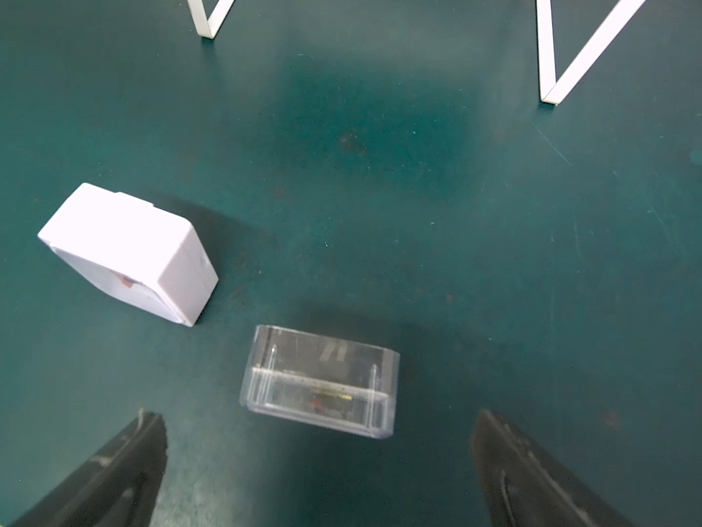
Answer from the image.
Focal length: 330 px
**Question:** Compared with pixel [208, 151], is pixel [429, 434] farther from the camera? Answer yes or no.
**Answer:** no

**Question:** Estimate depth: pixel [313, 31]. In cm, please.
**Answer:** 28.4

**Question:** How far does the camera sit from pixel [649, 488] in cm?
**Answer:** 18.5

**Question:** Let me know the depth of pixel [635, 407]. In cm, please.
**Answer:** 19.9

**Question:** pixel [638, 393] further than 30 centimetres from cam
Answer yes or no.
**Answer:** no

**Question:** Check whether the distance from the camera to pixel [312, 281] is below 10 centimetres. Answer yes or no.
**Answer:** no

